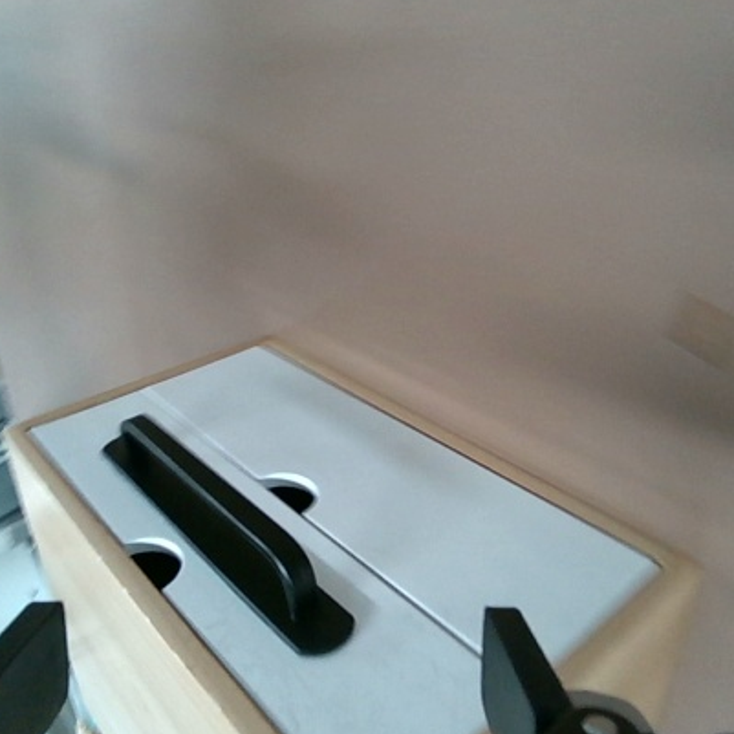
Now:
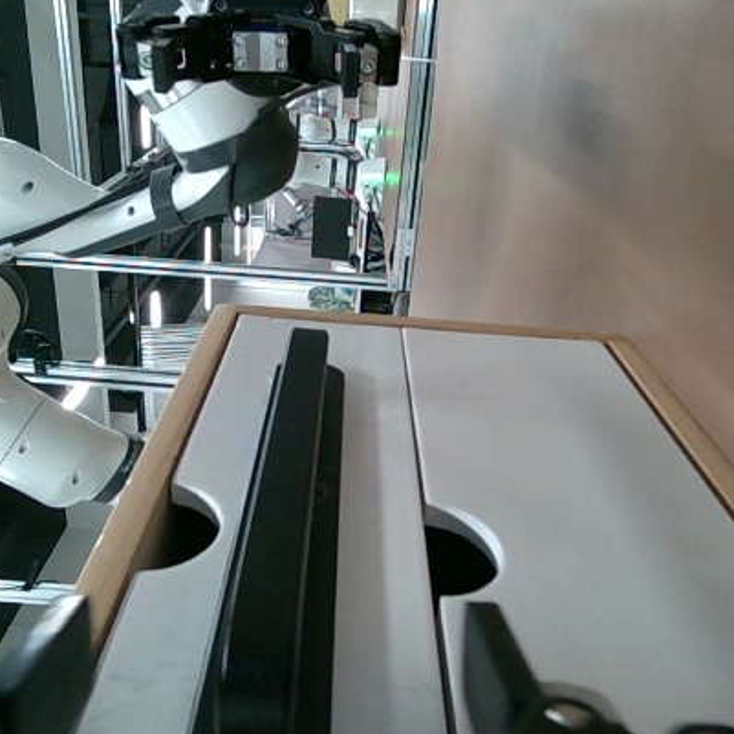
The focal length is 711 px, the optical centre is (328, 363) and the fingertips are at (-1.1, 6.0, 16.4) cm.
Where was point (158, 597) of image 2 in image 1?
[186, 590]
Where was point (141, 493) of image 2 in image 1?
[116, 557]
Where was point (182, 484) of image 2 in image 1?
[129, 541]
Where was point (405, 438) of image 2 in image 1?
[215, 452]
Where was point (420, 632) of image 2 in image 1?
[311, 524]
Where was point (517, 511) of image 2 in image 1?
[298, 459]
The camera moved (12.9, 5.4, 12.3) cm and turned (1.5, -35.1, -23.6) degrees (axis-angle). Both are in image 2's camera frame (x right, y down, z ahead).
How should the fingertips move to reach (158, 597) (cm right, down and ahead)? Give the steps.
Match in image 1: (186, 590)
Lens distortion: small
Without the rotation = (186, 590) rotated by (-1.5, 35.1, 23.6) degrees = (537, 632)
Disparity in x = 537 − 158 = 379 px
Pixels from centre = 537 − 328 = 209 px
Depth = (focal length × move right − pixels from centre × move ahead) / disparity = (711 × 12.9 − 209 × 12.3) / 379 = (9171.9 − 2570.7) / 379 = 6601.2 / 379 = 17.4 cm
Right of the camera = (x − centre x) × depth / focal length = (158 − 328) × 17.4 / 711 = -4.2 cm
Down from the camera = (y − centre y) × depth / focal length = (597 − 363) × 17.4 / 711 = 5.7 cm
From the fingertips = (right, down, depth) − fingertips = (-4.2, 5.7, 17.4) − (-1.1, 6.0, 16.4) = (-3.1, -0.3, 1.0) cm
Between the fingers? maybe
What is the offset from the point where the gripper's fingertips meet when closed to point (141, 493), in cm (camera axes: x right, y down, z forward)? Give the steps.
Match in image 1: (116, 557)
Lens distortion: small
Without the rotation = (116, 557) rotated by (-1.5, 35.1, 23.6) degrees = (488, 563)
Disparity in x = 488 − 141 = 347 px
Pixels from centre = 488 − 328 = 160 px
Depth = (focal length × move right − pixels from centre × move ahead) / disparity = (711 × 12.9 − 160 × 12.3) / 347 = (9171.9 − 1968) / 347 = 7203.9 / 347 = 20.8 cm
Right of the camera = (x − centre x) × depth / focal length = (141 − 328) × 20.8 / 711 = -5.5 cm
Down from the camera = (y − centre y) × depth / focal length = (493 − 363) × 20.8 / 711 = 3.8 cm
From the fingertips = (right, down, depth) − fingertips = (-5.5, 3.8, 20.8) − (-1.1, 6.0, 16.4) = (-4.4, -2.2, 4.4) cm
Between the fingers? no
